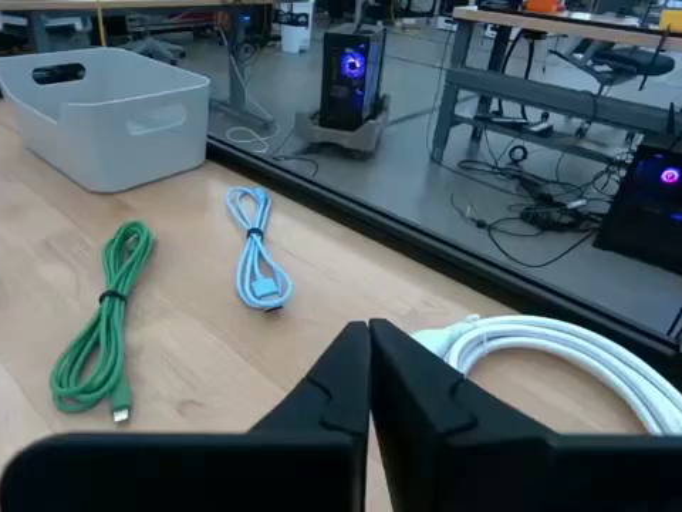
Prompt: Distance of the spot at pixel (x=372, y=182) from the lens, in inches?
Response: 99.4in.

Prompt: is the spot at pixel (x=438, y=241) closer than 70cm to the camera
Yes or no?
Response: Yes.

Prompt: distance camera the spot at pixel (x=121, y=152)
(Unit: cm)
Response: 38.4cm.

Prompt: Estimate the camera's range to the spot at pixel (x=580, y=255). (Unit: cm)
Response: 208.2cm.

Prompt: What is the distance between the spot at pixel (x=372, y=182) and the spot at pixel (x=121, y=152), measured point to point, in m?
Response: 2.193m.

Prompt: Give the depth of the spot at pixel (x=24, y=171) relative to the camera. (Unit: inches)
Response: 16.6in.

